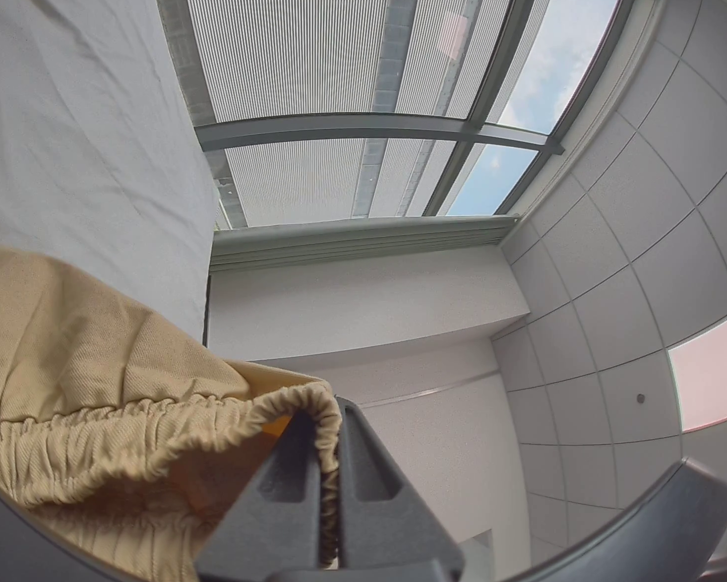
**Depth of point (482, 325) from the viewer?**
About 2.28 metres.

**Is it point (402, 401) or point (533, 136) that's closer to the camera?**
Point (533, 136).

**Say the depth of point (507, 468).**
About 2.41 metres.

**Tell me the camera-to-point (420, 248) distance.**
About 2.34 metres.

